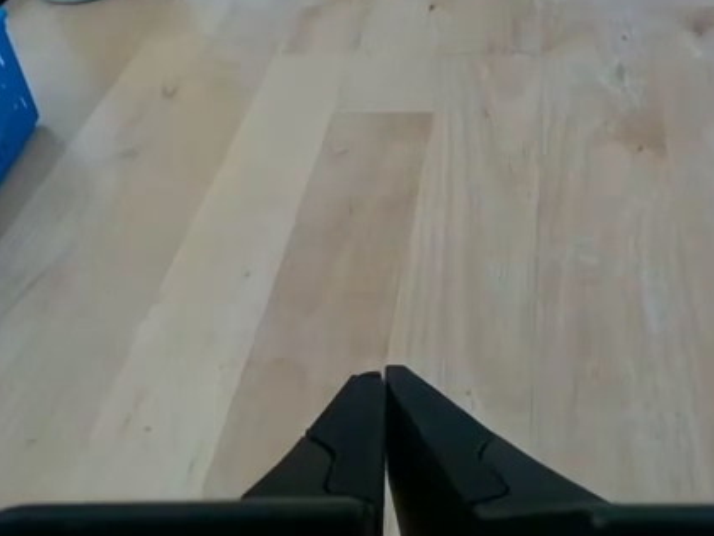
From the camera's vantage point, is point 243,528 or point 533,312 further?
point 533,312

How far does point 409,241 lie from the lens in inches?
8.28

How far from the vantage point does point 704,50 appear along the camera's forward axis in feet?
0.83

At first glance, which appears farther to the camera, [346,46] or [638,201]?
[346,46]

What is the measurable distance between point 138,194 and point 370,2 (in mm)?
178

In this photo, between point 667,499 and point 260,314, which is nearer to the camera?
point 667,499

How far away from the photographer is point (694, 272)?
18.5 centimetres

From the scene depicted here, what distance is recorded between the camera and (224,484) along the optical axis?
6.37 inches

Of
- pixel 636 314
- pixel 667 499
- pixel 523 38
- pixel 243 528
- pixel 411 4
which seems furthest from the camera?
pixel 411 4

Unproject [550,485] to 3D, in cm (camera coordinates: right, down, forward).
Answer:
(2.2, 2.5, 6.2)

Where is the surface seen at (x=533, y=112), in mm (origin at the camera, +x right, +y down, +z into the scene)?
(76, -67, 244)

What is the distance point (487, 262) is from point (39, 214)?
0.20 metres

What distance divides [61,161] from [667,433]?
0.28 metres

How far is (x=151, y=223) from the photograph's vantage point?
23.7 centimetres

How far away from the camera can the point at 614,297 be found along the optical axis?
183mm

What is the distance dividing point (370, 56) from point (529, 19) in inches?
3.26

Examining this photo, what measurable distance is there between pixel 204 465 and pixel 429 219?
0.12 m

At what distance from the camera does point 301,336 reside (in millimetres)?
191

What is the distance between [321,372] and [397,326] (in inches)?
1.19

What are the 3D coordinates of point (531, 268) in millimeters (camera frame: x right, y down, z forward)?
(61, 0, 195)

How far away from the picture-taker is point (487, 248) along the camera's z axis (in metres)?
0.20

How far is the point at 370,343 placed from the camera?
7.29 inches

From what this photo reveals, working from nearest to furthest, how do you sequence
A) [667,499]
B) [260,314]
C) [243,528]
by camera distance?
[243,528]
[667,499]
[260,314]
